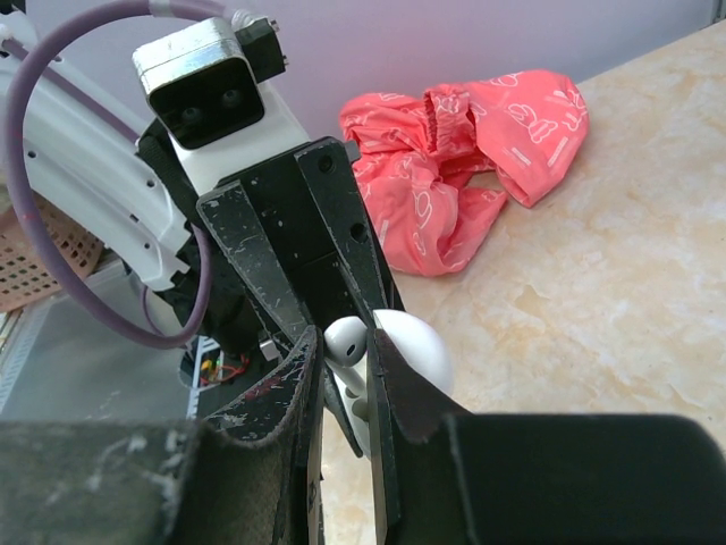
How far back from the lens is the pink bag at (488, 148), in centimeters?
It's 50.6 cm away.
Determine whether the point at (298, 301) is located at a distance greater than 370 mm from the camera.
no
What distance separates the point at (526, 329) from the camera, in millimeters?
It's roughly 423 mm from the lens.
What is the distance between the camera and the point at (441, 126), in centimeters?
It's about 48.7 cm away.
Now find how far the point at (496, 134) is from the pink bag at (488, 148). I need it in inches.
0.8 in or so.
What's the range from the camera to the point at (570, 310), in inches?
About 16.5 in.
